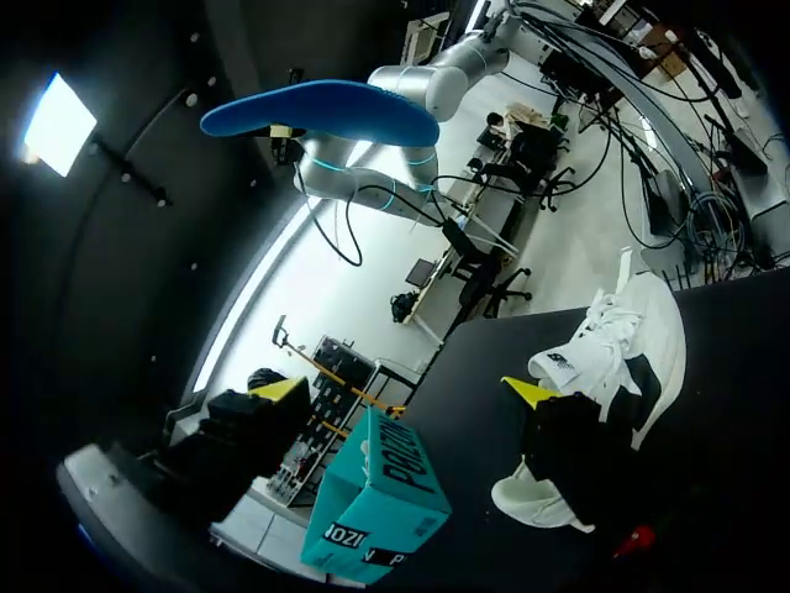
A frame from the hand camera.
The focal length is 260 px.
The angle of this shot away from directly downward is 89 deg.
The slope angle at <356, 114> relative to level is 67 deg.
